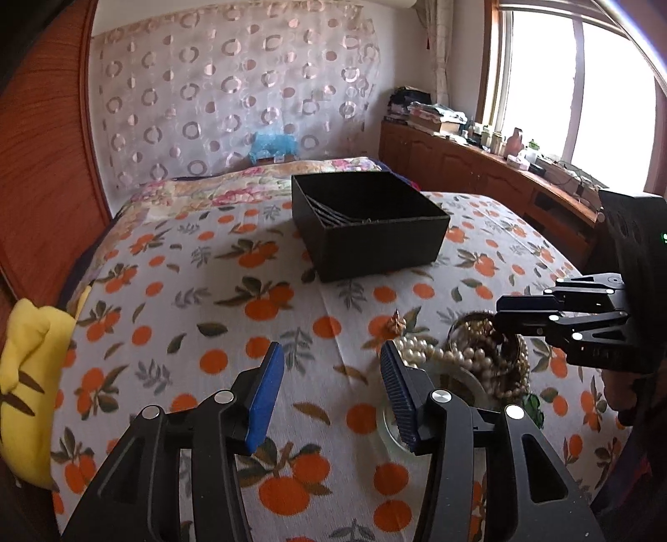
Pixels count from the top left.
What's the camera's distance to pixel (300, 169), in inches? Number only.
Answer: 50.4
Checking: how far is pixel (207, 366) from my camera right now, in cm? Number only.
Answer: 15.8
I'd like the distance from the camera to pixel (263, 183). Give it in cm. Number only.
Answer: 115.3
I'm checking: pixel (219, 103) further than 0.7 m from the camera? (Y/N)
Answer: Y.
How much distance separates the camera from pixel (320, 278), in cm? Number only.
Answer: 22.6
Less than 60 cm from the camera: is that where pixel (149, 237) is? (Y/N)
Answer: Y.
